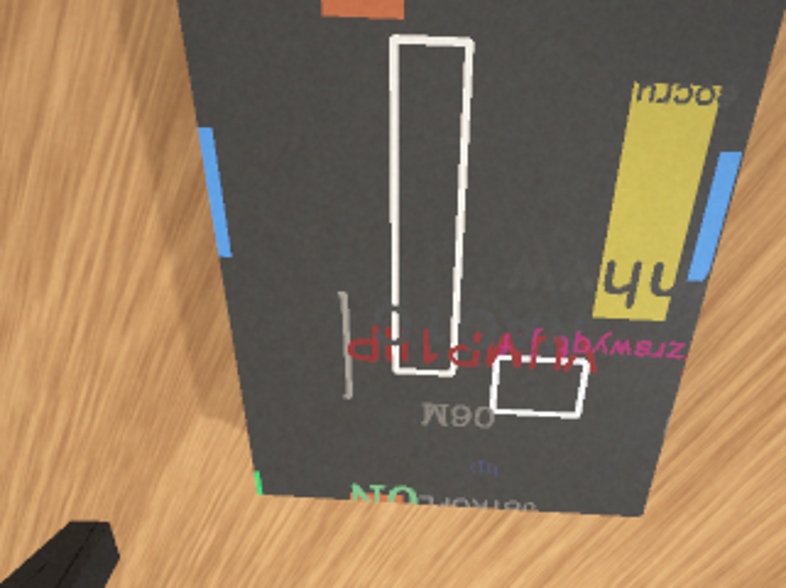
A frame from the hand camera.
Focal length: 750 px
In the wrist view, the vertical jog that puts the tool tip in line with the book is 4.1 cm up.
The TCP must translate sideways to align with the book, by 0.5 cm right.
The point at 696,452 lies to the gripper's right.
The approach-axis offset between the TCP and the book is 9.3 cm.
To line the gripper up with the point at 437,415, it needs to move 0.3 cm left.
